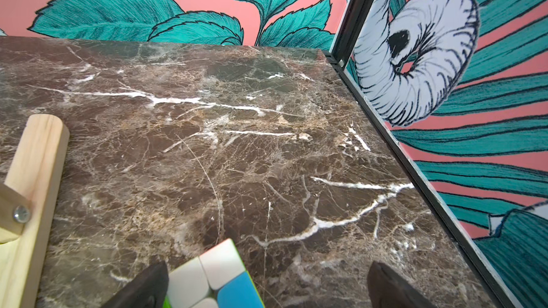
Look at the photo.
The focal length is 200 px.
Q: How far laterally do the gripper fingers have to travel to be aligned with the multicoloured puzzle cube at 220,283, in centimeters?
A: left: 2.3 cm
